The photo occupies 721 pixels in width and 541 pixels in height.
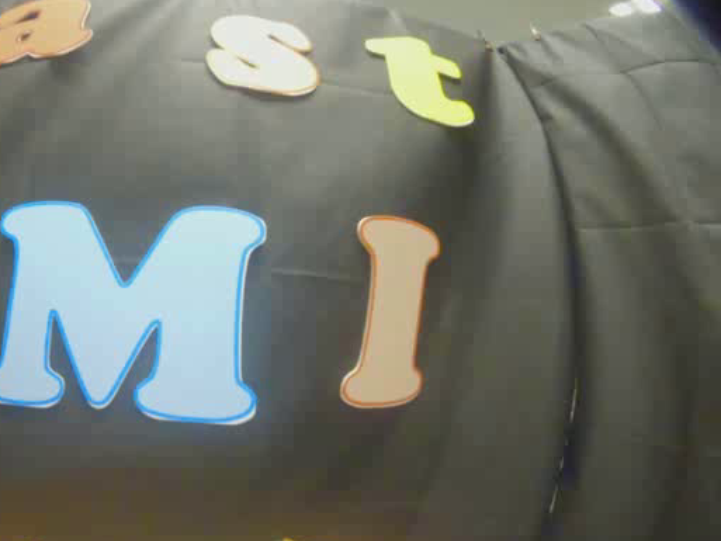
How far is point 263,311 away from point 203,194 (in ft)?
0.687

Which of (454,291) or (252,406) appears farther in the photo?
(454,291)

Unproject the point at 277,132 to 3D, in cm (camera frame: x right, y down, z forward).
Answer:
(-11.5, -25.8, 71.0)

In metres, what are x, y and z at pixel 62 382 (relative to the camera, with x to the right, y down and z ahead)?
(-0.354, 0.150, 0.438)

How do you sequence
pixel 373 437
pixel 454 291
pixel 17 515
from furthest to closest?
1. pixel 454 291
2. pixel 373 437
3. pixel 17 515

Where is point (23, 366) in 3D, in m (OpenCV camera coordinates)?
(-0.401, 0.123, 0.417)

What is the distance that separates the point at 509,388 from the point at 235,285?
1.625ft

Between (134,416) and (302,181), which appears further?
(302,181)

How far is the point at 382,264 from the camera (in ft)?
2.262

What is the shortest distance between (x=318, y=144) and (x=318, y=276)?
0.266 meters

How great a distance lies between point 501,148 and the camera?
3.049 ft

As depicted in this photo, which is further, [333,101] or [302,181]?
[333,101]

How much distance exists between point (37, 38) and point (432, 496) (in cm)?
119.6

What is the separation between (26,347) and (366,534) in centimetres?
60.0

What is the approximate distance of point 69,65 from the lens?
611 millimetres

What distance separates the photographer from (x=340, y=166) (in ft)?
2.410

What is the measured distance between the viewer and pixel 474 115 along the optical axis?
3.184 feet

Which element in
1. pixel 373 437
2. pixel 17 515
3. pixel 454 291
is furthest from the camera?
pixel 454 291

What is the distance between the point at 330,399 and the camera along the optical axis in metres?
0.607

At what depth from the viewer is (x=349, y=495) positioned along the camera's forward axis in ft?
1.969

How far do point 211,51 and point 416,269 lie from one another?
1.860 ft

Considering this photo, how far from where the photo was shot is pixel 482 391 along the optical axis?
714 mm

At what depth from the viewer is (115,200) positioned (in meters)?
0.551
